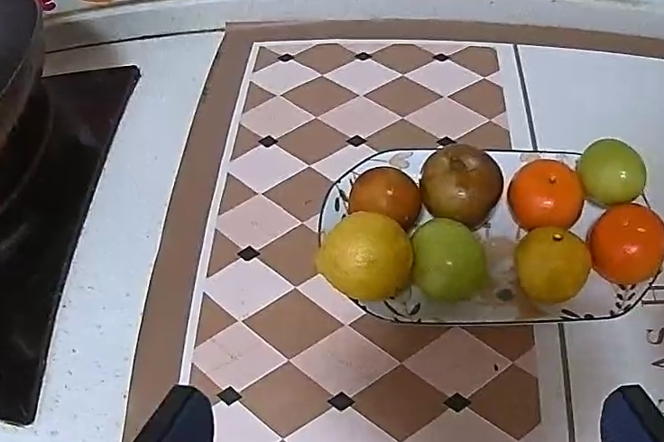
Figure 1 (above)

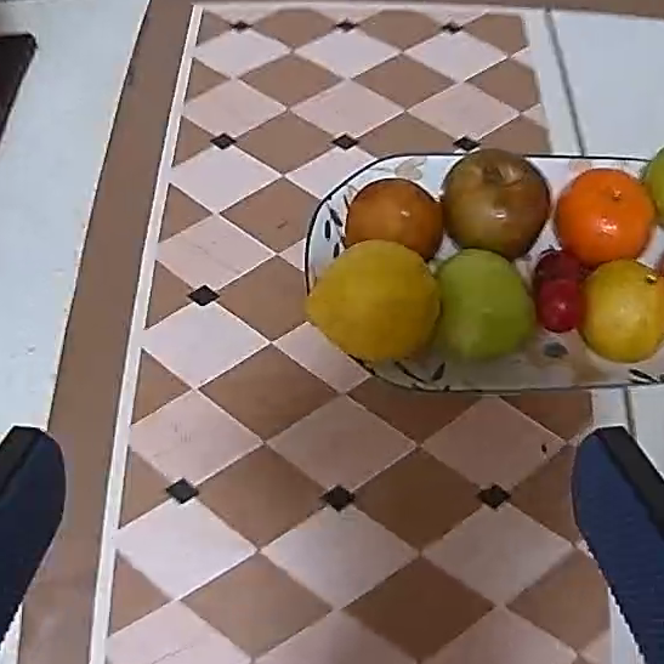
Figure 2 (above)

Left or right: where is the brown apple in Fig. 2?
Right
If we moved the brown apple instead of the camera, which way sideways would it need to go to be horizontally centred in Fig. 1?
Left
